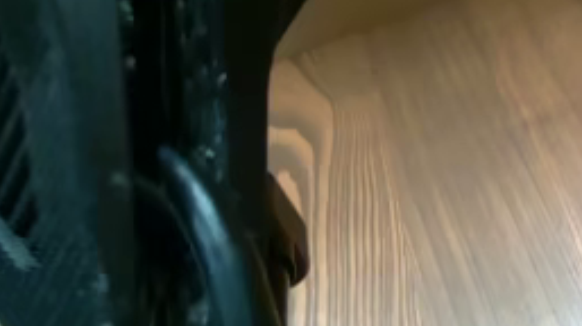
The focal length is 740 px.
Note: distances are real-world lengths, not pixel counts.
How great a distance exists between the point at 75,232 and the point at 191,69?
0.027 m

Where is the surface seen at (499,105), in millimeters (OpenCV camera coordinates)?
(194, -54, 690)

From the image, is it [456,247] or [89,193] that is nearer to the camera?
[89,193]

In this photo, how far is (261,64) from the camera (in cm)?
9.2

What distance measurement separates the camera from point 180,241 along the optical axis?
0.082 metres

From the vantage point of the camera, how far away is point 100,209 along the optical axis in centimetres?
7.1

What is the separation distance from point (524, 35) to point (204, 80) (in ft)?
2.338

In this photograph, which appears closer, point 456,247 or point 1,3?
point 1,3

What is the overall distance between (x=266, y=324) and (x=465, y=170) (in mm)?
597

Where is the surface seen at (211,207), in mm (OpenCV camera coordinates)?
(-8, 5, 78)

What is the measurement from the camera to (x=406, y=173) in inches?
26.80

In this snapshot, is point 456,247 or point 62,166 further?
point 456,247

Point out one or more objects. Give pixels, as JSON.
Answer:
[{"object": "black cable", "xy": [214, 270]}]

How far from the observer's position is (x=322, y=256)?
652 millimetres

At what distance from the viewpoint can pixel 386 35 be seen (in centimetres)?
85.2

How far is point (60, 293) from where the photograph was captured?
7.3 centimetres

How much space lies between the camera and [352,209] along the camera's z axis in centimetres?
67.8
